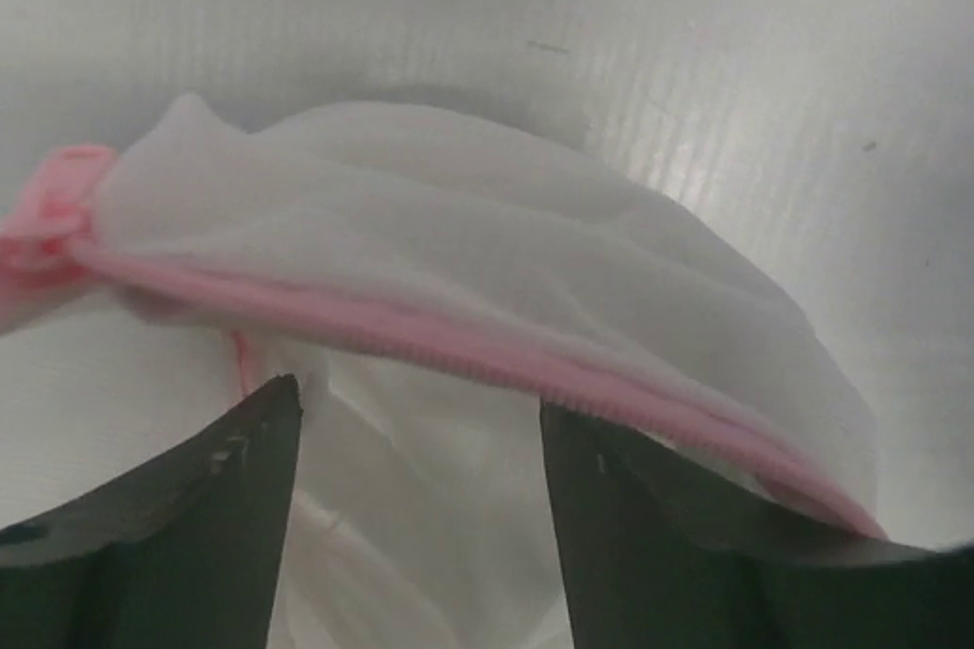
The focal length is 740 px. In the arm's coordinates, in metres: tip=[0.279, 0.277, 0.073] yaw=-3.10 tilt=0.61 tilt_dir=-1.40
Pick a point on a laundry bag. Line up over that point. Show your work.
Laundry bag: pixel (446, 268)
Going straight down, the gripper lands at: (440, 312)
Error right in the image ~ 0.003 m
Error up in the image ~ 0.013 m
Image right, in the arm's axes = (cos(yaw), sin(yaw)) = (cos(-3.10), sin(-3.10)) = (-0.999, -0.042)
Image up, in the arm's axes = (-sin(yaw), cos(yaw)) = (0.042, -0.999)
Move = error right * image right + error up * image up = 0.003 * (-0.999, -0.042) + 0.013 * (0.042, -0.999) = (-0.002, -0.013) m
Target = tip + move = (0.279, 0.277) + (-0.002, -0.013) = (0.277, 0.264) m
Length of the move = sqrt((-0.002)**2 + (-0.013)**2) = 0.013 m
Lined up before the move (within 0.02 m)? 0.013 < 0.02, so yes
